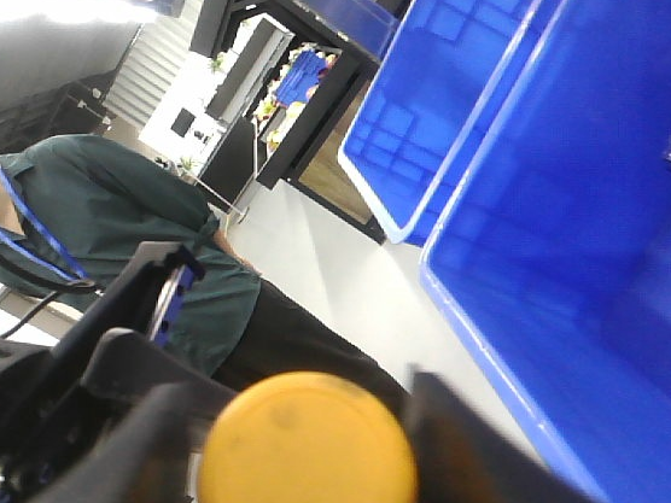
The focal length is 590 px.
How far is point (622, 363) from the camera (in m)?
0.447
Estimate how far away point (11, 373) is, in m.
0.171
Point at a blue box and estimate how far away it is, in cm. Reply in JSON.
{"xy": [465, 40], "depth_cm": 86.1}
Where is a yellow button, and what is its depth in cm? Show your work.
Position in the image: (309, 478)
Opposite edges: (200, 466), (415, 466)
Apparent span = 415 - 200 = 215 px
True span ≈ 3.6 cm
Distance from the camera = focal length · true span / apparent span = 590 · 3.6 / 215 = 9.9 cm
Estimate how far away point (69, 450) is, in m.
0.177
